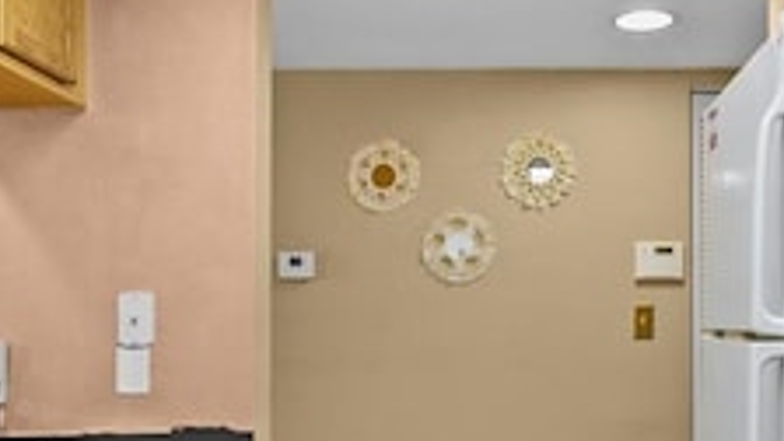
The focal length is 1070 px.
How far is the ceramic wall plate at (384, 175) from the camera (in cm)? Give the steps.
Endpoints: (346, 175), (421, 175)
True size ≈ 26.8 cm
Apparent size = 421 - 346 = 75 px
Depth = focal length × true size / apparent size = 1070 × 26.8 / 75 = 382.3 cm
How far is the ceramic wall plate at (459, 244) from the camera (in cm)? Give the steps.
Endpoints: (421, 248), (496, 248)
True size ≈ 27.2 cm
Apparent size = 496 - 421 = 75 px
Depth = focal length × true size / apparent size = 1070 × 27.2 / 75 = 388.1 cm
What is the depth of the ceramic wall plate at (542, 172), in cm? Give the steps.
Endpoints: (538, 133), (538, 210)
True size ≈ 27.6 cm
Apparent size = 210 - 133 = 77 px
Depth = focal length × true size / apparent size = 1070 × 27.6 / 77 = 383.5 cm
